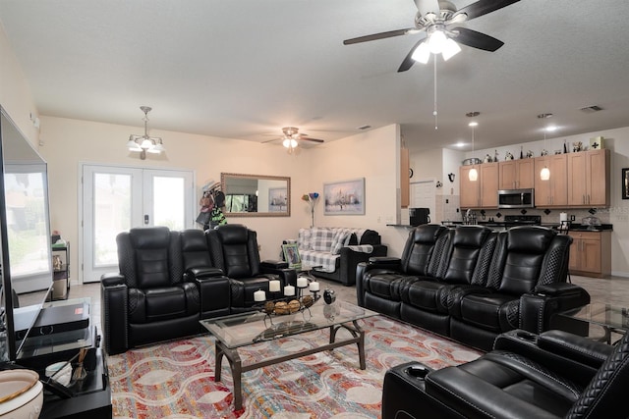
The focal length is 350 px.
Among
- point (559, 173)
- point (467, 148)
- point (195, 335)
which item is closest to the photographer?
point (195, 335)

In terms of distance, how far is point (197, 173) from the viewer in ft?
22.2

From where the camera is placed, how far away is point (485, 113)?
5.44 meters

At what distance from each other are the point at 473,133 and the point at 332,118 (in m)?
3.09

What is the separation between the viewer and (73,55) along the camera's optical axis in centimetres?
338

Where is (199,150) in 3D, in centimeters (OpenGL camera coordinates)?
(-226, 115, -681)

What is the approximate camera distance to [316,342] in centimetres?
319

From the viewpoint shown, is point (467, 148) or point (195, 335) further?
point (467, 148)

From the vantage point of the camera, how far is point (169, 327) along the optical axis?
125 inches

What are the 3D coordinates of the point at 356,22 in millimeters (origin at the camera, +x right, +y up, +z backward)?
(339, 1524, -2828)

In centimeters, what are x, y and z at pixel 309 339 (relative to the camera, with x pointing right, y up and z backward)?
(-5, -122, -328)

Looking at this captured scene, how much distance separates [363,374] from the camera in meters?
2.57

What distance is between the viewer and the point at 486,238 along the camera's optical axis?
12.0 feet

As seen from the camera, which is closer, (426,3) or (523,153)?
(426,3)

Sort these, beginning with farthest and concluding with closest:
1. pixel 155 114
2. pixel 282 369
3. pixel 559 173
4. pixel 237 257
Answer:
pixel 559 173 > pixel 155 114 > pixel 237 257 > pixel 282 369

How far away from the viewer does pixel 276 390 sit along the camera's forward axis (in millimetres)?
2342

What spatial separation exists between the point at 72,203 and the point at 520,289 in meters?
6.45

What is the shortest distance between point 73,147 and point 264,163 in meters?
3.41

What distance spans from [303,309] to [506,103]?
4185 millimetres

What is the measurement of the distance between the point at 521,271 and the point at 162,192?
5820 mm

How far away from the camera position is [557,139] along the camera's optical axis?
7273 mm

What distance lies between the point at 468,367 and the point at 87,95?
17.0 ft

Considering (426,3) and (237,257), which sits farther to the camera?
(237,257)
